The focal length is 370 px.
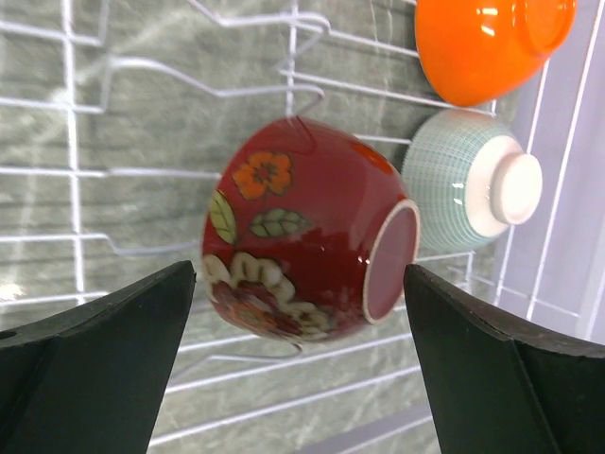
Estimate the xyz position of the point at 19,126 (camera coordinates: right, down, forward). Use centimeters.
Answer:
(-14.1, -4.8, 17.8)

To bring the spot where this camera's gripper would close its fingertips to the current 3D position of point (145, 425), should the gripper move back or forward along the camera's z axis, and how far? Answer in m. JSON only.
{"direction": "back", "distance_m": 0.040}

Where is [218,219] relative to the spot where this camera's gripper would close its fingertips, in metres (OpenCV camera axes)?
(-0.032, -0.020, 0.002)

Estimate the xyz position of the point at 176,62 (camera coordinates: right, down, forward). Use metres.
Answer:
(-0.074, -0.090, 0.204)

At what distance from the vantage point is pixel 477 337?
0.083m

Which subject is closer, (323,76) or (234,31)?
(234,31)

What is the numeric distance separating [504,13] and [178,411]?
13.03 inches

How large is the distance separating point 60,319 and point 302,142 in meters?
0.107

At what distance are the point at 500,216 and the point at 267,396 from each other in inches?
8.60

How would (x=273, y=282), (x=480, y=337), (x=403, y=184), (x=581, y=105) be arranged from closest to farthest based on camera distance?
1. (x=480, y=337)
2. (x=273, y=282)
3. (x=403, y=184)
4. (x=581, y=105)

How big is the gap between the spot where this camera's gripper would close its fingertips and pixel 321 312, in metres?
0.020

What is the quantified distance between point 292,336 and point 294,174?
70mm

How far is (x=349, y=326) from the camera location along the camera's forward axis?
16.0 cm

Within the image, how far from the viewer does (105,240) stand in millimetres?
208

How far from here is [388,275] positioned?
0.165 metres

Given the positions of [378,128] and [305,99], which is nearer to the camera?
[305,99]

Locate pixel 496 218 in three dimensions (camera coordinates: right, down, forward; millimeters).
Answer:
(130, -4, 257)

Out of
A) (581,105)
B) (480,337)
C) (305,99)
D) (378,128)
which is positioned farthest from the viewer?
(581,105)

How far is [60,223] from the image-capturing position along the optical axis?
0.196 meters

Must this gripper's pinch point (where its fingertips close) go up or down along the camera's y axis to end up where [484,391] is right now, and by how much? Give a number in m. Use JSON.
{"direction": "down", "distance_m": 0.018}

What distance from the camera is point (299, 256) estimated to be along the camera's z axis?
0.143 metres

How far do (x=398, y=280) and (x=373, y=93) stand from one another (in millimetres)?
154

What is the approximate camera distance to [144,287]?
0.114 meters

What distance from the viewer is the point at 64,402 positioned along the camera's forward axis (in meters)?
0.074

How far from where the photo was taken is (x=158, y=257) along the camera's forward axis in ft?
0.736

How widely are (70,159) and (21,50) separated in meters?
0.052

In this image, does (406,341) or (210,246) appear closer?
(210,246)
